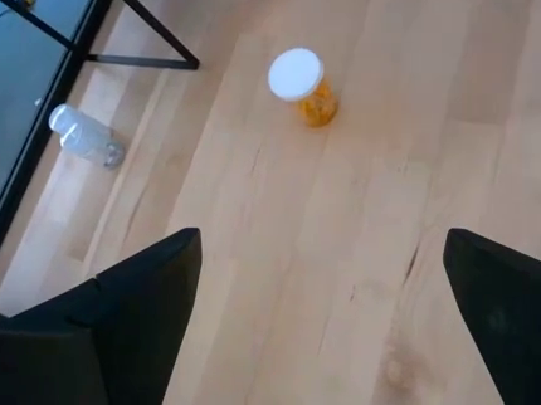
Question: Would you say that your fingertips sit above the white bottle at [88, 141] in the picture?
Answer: no

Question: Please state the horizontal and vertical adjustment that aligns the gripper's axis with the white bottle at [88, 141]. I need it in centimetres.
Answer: 22.3 cm left; 5.2 cm down

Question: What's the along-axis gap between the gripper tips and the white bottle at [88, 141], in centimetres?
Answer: 33.1 cm

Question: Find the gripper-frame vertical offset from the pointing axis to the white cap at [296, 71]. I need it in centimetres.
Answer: 2.8 cm up

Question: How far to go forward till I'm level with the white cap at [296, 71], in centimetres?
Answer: 24.7 cm

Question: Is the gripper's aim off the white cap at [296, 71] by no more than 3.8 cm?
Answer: yes

